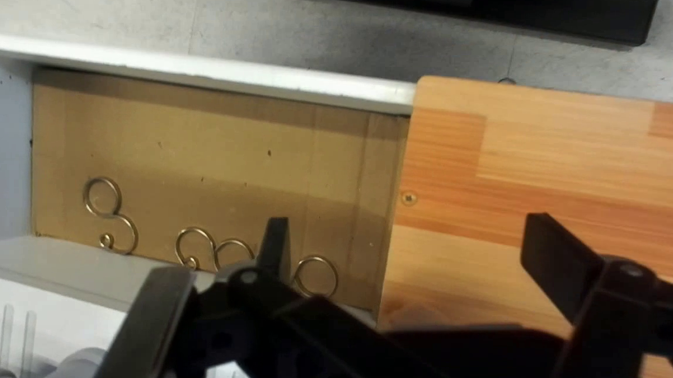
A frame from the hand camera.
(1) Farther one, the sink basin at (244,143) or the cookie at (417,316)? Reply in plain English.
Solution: The more distant is the sink basin.
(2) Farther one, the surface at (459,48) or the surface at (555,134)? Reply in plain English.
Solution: The more distant is the surface at (459,48).
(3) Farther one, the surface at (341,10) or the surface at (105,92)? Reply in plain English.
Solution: The more distant is the surface at (341,10).
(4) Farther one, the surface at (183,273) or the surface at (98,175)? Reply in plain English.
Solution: The more distant is the surface at (98,175).
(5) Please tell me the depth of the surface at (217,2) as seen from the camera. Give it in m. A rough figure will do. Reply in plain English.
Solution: It's roughly 0.88 meters from the lens.
